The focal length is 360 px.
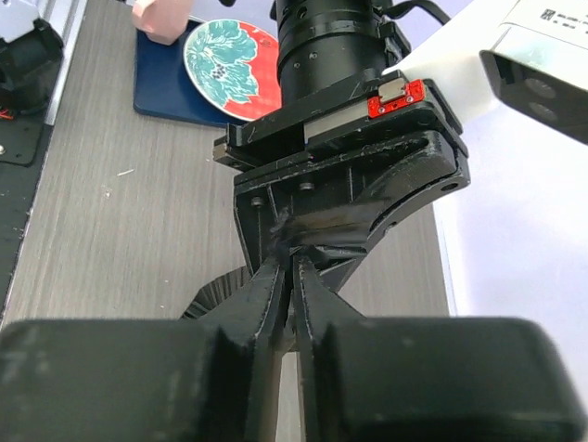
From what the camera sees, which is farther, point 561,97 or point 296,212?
point 296,212

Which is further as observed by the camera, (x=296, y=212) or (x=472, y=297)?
(x=472, y=297)

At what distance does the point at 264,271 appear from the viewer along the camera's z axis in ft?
0.39

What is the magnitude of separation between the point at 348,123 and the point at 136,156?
18.91 inches

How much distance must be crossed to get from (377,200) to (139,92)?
0.54 metres

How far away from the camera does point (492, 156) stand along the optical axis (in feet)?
2.32

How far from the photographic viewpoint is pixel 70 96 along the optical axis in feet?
1.72

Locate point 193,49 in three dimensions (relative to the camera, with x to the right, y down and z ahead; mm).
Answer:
(-172, -293, 618)

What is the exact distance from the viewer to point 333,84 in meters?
0.14

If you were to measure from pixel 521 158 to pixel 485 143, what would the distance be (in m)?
0.09

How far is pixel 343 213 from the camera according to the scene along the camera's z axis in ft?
0.48

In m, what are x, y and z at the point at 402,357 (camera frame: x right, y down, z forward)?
(0.010, 0.012, 0.032)

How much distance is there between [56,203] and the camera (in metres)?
0.47

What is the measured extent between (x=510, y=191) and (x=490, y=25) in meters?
0.64

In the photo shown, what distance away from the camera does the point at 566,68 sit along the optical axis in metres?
0.10

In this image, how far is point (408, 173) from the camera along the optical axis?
0.438 feet

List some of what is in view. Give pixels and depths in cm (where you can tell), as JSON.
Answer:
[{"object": "beige cup", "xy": [161, 18], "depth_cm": 55.7}, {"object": "pleated bag", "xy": [217, 300]}]

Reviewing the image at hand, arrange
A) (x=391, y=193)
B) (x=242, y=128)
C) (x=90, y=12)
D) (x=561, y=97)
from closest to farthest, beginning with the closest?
(x=561, y=97) → (x=391, y=193) → (x=242, y=128) → (x=90, y=12)
